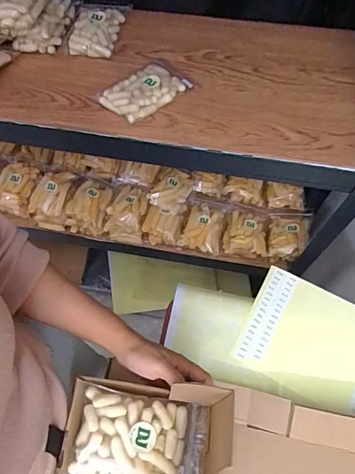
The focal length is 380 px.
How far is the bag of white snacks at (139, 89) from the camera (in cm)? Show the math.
Edge pixels: (97, 99), (193, 86)
Physical size ≈ 15.0 cm
Size in pixels = √((193 − 97)² + (99 − 86)²) = 97 px
Depth = focal length × physical size / size in pixels = 380 × 15.0 / 97 = 58.8 cm
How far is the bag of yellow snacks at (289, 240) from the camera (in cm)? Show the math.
Edge pixels: (289, 213), (289, 261)
Physical size ≈ 10.5 cm
Size in pixels = 261 − 213 = 48 px
Depth = focal length × physical size / size in pixels = 380 × 10.5 / 48 = 83.1 cm
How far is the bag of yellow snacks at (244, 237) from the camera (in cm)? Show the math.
Edge pixels: (242, 210), (242, 258)
Physical size ≈ 10.6 cm
Size in pixels = 258 − 210 = 48 px
Depth = focal length × physical size / size in pixels = 380 × 10.6 / 48 = 83.9 cm
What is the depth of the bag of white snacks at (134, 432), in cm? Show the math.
Edge pixels: (73, 437), (208, 437)
Physical size ≈ 14.6 cm
Size in pixels = 208 − 73 = 135 px
Depth = focal length × physical size / size in pixels = 380 × 14.6 / 135 = 41.1 cm
